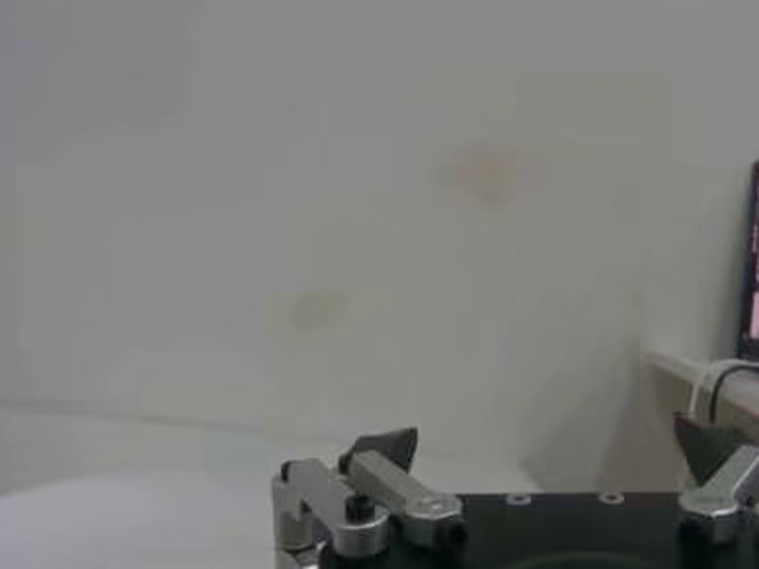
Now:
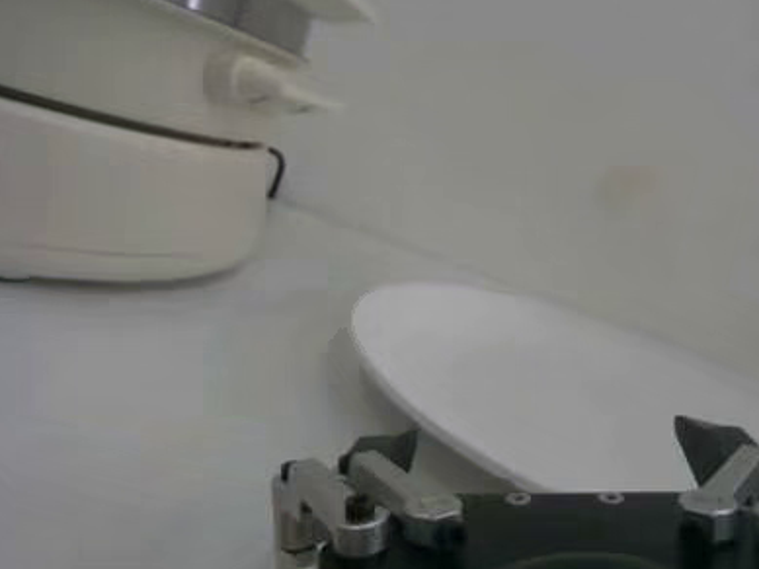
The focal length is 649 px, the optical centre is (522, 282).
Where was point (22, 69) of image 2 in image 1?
out of view
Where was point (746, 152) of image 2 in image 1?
[431, 251]
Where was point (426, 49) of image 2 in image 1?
[61, 198]
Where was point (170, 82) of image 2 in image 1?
out of view
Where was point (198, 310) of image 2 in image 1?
out of view
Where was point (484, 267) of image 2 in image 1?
[175, 417]
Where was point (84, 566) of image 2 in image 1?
out of view
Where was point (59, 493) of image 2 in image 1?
out of view
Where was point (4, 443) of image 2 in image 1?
out of view
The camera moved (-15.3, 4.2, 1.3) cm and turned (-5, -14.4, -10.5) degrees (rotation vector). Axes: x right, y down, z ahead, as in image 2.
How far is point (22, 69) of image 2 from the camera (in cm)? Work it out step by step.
Same point in image 1: out of view, so can't triangulate
Depth ~ 27.4 cm
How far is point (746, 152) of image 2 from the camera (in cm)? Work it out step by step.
Same point in image 1: (431, 251)
Lens distortion: small
With the camera's turn undone = (431, 251) rotated by (5, 14.4, 10.5) degrees = (607, 193)
Shift in x = 607 - 746 = -139 px
Pixels from centre = 607 - 522 = 85 px
Depth = (focal length * move right - pixels from centre * move ahead) / shift = (649 * (-15.3) - 85 * 1.3) / (-139) = (-9929.7 - 110.5) / (-139) = -10040.2 / (-139) = 72.2 cm
